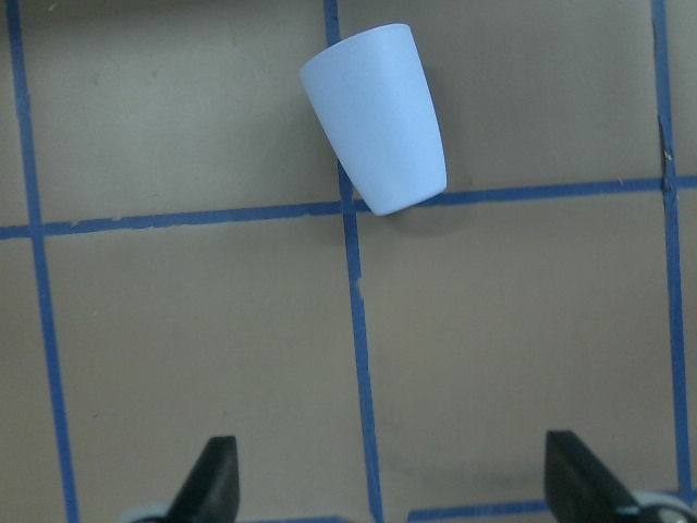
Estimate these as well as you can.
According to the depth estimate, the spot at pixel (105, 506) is 0.399 m from the camera.
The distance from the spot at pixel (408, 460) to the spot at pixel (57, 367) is 0.283 m.
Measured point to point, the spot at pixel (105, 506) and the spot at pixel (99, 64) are 0.342 m apart.
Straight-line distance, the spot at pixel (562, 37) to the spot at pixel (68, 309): 0.426 m.
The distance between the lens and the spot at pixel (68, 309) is 0.391 m.
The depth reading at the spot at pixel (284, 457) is 0.395 m.
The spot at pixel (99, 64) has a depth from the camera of 0.380 m.
